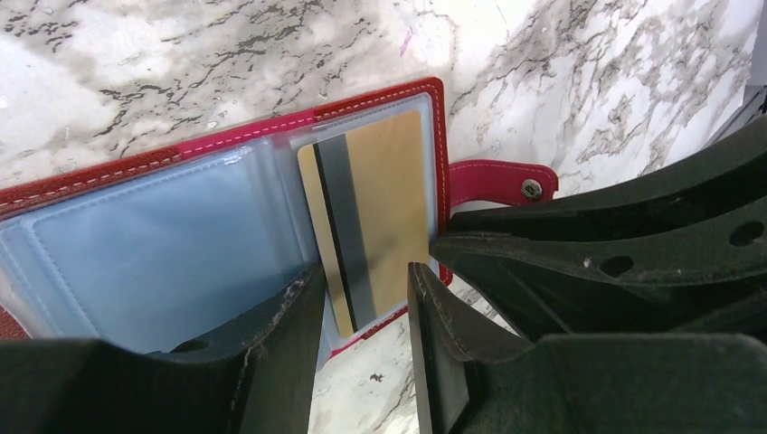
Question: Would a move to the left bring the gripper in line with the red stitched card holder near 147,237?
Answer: yes

